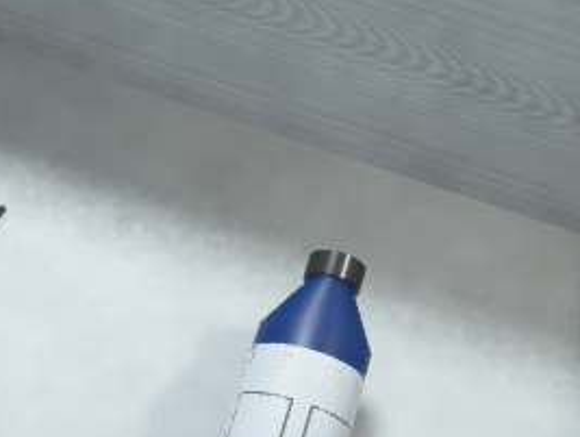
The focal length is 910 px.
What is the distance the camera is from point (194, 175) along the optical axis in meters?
0.587

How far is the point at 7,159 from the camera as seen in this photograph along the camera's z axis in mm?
569

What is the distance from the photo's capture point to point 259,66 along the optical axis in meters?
0.572

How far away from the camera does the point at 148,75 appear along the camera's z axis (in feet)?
1.987

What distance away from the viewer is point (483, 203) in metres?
0.613

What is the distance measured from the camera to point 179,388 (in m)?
0.504

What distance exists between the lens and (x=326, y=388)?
420 mm

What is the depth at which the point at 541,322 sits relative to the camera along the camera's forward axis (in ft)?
1.869
